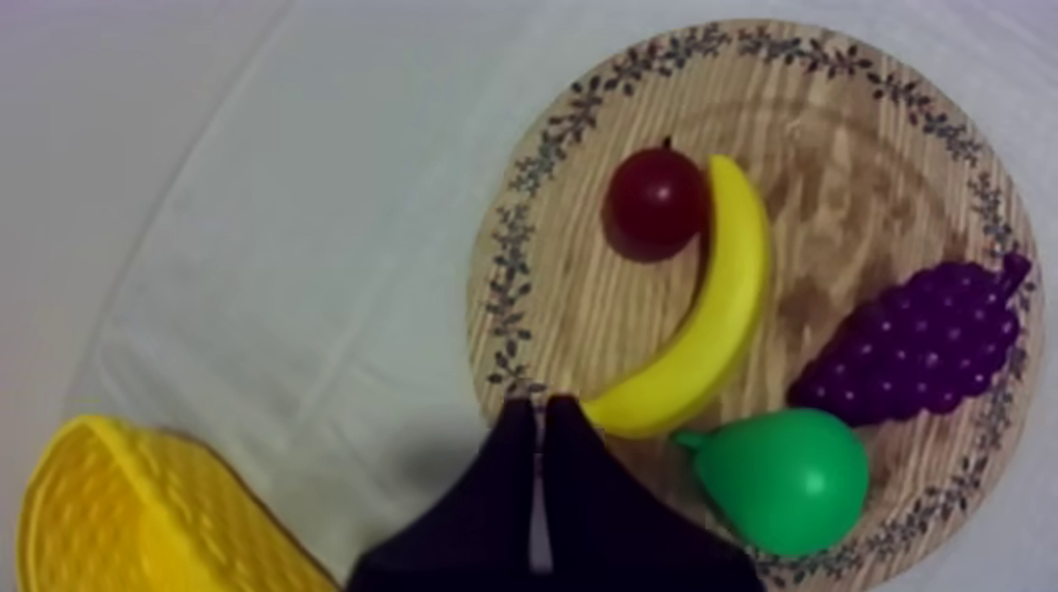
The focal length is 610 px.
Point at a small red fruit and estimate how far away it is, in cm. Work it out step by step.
Position in the image: (654, 199)
Endpoints: (644, 150), (665, 258)
Apparent size = sqrt((665 - 644)^2 + (258 - 150)^2) = 110 px
True size: about 5.5 cm
Depth = focal length * true size / apparent size = 610 * 5.5 / 110 = 30.5 cm
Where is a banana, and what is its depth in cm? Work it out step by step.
Position in the image: (718, 299)
Endpoints: (629, 438), (759, 195)
Apparent size = sqrt((759 - 629)^2 + (438 - 195)^2) = 276 px
True size: about 13.7 cm
Depth = focal length * true size / apparent size = 610 * 13.7 / 276 = 30.3 cm
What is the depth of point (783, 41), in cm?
31.8
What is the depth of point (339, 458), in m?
0.351
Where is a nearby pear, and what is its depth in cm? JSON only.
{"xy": [778, 482], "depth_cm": 23.9}
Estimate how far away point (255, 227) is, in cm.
39.4
